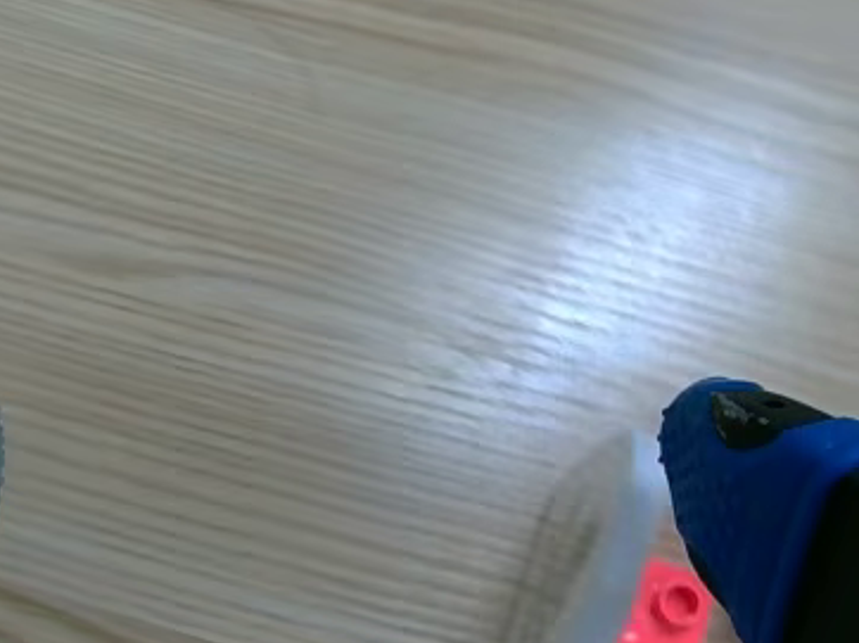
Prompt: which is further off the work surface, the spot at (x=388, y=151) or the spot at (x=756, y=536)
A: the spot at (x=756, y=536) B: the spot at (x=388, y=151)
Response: A

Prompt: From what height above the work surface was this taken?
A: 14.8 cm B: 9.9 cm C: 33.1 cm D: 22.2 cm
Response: D

